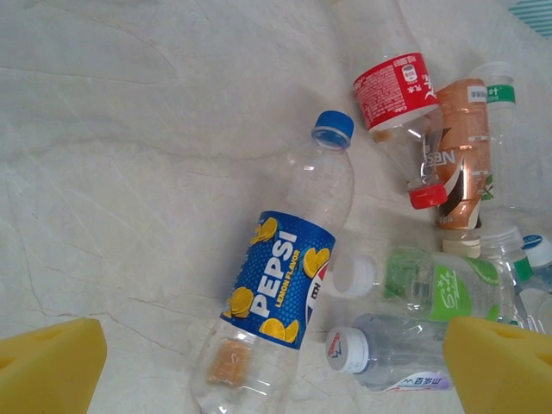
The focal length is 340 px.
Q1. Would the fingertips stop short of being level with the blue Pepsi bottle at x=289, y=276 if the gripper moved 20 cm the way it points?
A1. No

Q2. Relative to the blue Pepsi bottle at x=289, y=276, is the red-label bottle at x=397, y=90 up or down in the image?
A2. Up

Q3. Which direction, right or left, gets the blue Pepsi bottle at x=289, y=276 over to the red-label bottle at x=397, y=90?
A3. Right

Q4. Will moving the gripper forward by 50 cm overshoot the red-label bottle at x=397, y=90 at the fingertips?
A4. Yes

